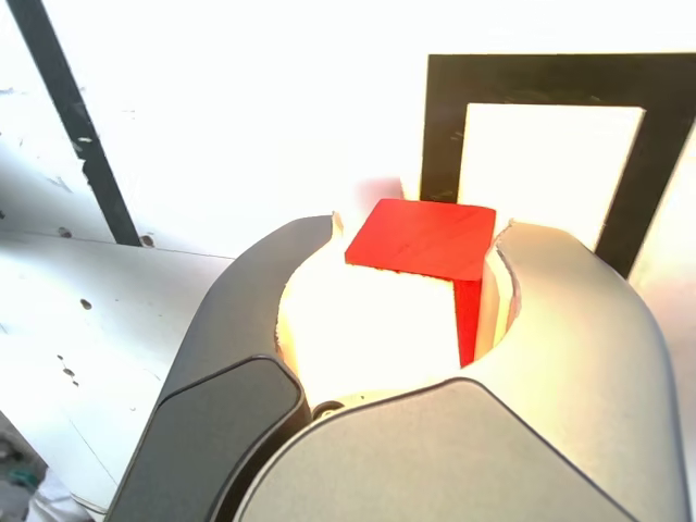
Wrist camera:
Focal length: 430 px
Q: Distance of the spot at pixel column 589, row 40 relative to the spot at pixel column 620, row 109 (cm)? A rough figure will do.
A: 3
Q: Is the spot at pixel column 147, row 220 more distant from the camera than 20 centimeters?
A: Yes.
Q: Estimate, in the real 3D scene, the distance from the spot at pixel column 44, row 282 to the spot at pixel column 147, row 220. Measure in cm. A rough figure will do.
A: 13
